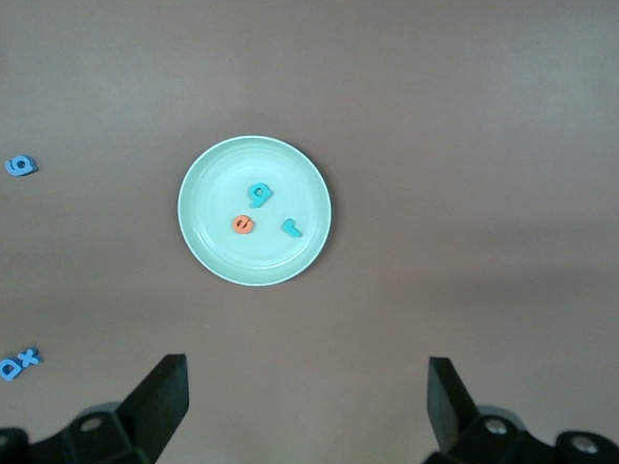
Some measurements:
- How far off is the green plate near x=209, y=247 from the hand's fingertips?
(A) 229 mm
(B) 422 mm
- B
